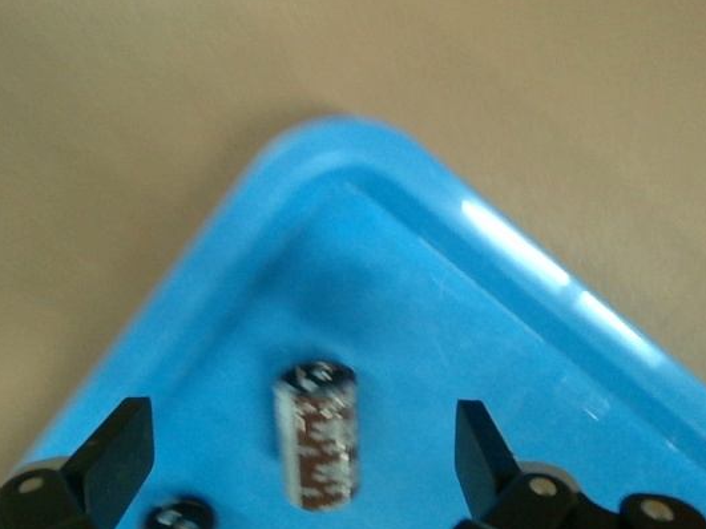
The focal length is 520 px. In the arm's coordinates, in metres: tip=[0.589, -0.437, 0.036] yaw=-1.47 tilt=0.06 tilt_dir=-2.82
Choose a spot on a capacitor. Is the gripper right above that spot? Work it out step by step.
Capacitor: pixel (315, 392)
Going straight down, the gripper lands at: (306, 403)
Gap right in the picture ≈ 0.003 m
Gap up in the picture ≈ 0.003 m
Picture right, in the arm's axes = (cos(yaw), sin(yaw)) = (cos(-1.47), sin(-1.47)) = (0.101, -0.995)
Picture up, in the arm's axes = (-sin(yaw), cos(yaw)) = (0.995, 0.101)
Move = gap right × picture right + gap up × picture up = 0.003 × (0.101, -0.995) + 0.003 × (0.995, 0.101) = (0.003, -0.003) m
New position = tip + move = (0.589, -0.437) + (0.003, -0.003) = (0.592, -0.440) m
Length of the move = √(0.003² + (-0.003)²) = 0.004 m
Lined up (within 0.02 m)? 0.004 < 0.02, so yes
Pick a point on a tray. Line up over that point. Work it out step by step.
Tray: pixel (349, 253)
Going straight down, the gripper lands at: (306, 403)
Gap right in the picture ≈ 0.017 m
Gap up in the picture ≈ 0.049 m
Picture right, in the arm's axes = (cos(yaw), sin(yaw)) = (cos(-1.47), sin(-1.47)) = (0.101, -0.995)
Picture up, in the arm's axes = (-sin(yaw), cos(yaw)) = (0.995, 0.101)
Move = gap right × picture right + gap up × picture up = 0.017 × (0.101, -0.995) + 0.049 × (0.995, 0.101) = (0.050, -0.012) m
New position = tip + move = (0.589, -0.437) + (0.050, -0.012) = (0.639, -0.449) m
Length of the move = √(0.050² + (-0.012)²) = 0.051 m
Lined up to begin with (within 0.02 m)? 0.051 ≥ 0.02, so no
